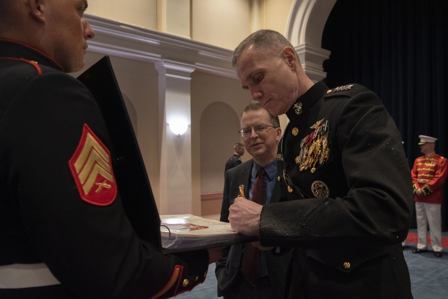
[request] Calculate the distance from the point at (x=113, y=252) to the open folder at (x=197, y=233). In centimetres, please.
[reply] 27.5 cm
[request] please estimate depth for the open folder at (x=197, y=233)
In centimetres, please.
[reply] 150.5 cm
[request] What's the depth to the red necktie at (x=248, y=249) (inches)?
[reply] 85.7 in
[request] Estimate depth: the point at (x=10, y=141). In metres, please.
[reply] 1.283 m
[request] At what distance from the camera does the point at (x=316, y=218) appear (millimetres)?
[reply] 1529 mm
